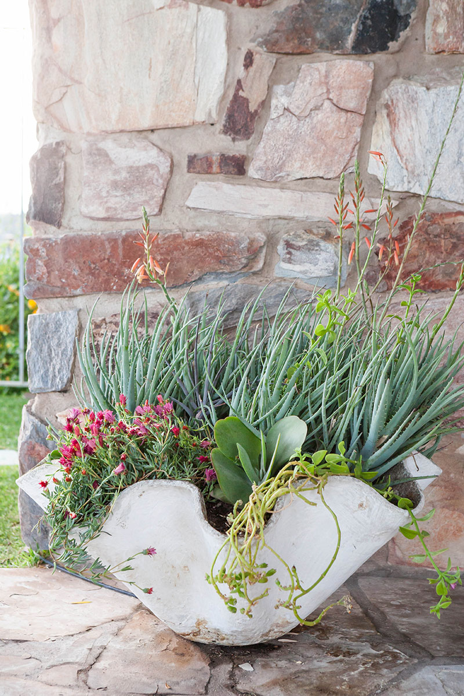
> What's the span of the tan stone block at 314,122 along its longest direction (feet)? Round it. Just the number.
1
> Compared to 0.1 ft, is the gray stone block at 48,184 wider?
yep
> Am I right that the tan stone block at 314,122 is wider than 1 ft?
nope
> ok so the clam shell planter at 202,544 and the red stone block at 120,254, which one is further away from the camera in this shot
red stone block
